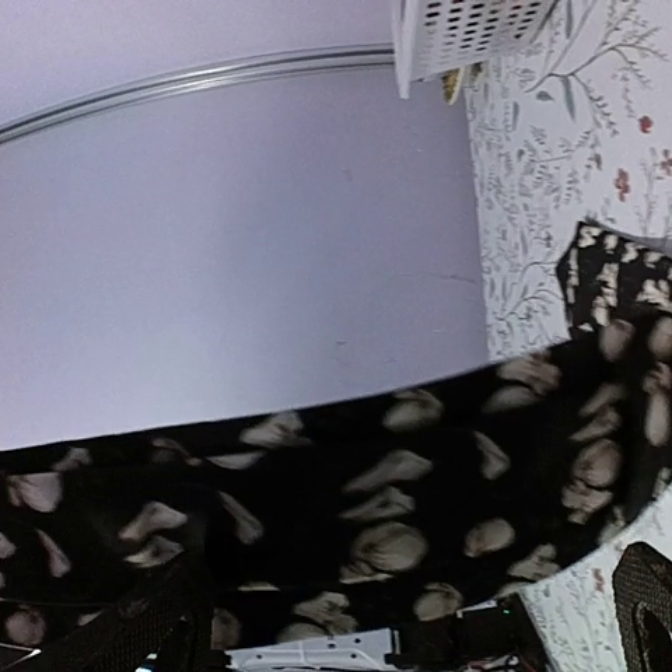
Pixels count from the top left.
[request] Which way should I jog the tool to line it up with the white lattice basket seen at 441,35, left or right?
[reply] Right
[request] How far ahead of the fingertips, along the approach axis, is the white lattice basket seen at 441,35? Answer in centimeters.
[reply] 25 centimetres
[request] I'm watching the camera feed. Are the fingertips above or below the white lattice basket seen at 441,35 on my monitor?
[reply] Below
